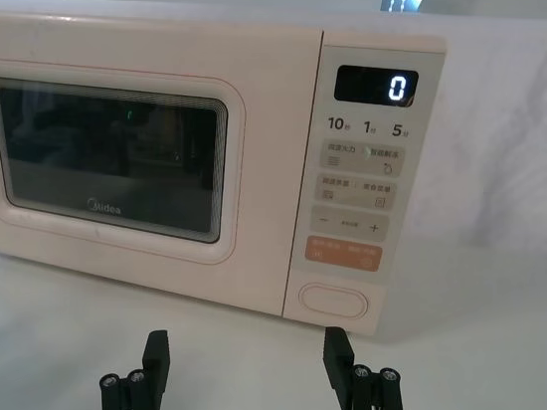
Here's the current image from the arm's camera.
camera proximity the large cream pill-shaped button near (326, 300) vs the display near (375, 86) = The display.
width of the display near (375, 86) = 2.4 cm.
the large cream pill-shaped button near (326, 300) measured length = 5.7 cm.
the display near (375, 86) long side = 5.2 cm.
